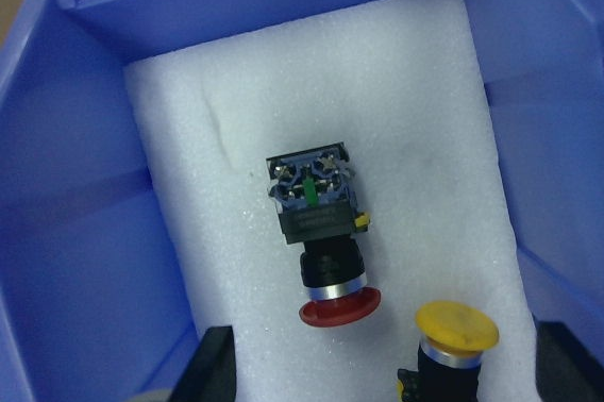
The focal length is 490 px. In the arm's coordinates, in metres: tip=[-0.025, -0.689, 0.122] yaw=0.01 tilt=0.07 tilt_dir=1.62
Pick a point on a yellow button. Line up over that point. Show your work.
Yellow button: pixel (457, 327)
Going straight down, the gripper lands at: (369, 265)
Error right in the picture ≈ 0.039 m
Error up in the picture ≈ -0.022 m
Picture right, in the arm's axes = (cos(yaw), sin(yaw)) = (cos(0.01), sin(0.01)) = (1.000, 0.010)
Picture up, in the arm's axes = (-sin(yaw), cos(yaw)) = (-0.010, 1.000)
Move = error right · picture right + error up · picture up = 0.039 · (1.000, 0.010) + (-0.022) · (-0.010, 1.000) = (0.039, -0.022) m
Goal = tip + move = (-0.025, -0.689) + (0.039, -0.022) = (0.014, -0.711) m
Distance to move = √(0.039² + (-0.022)²) = 0.045 m
Lined up to begin with (within 0.02 m)? 0.045 ≥ 0.02, so no
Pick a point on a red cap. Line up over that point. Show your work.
Red cap: pixel (348, 308)
Going straight down, the gripper lands at: (369, 265)
Error right in the picture ≈ -0.011 m
Error up in the picture ≈ -0.010 m
Picture right, in the arm's axes = (cos(yaw), sin(yaw)) = (cos(0.01), sin(0.01)) = (1.000, 0.010)
Picture up, in the arm's axes = (-sin(yaw), cos(yaw)) = (-0.010, 1.000)
Move = error right · picture right + error up · picture up = -0.011 · (1.000, 0.010) + (-0.010) · (-0.010, 1.000) = (-0.011, -0.010) m
Goal = tip + move = (-0.025, -0.689) + (-0.011, -0.010) = (-0.036, -0.699) m
Distance to move = √((-0.011)² + (-0.010)²) = 0.015 m
Lined up to begin with (within 0.02 m)? 0.015 < 0.02, so yes
